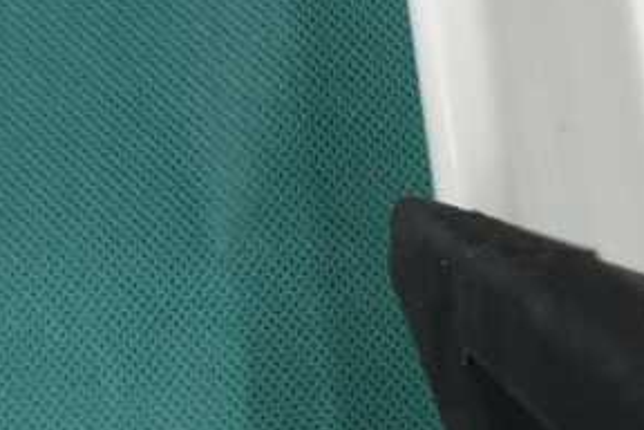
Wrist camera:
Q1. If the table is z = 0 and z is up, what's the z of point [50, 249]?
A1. 0 mm

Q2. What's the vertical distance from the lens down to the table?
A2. 223 mm

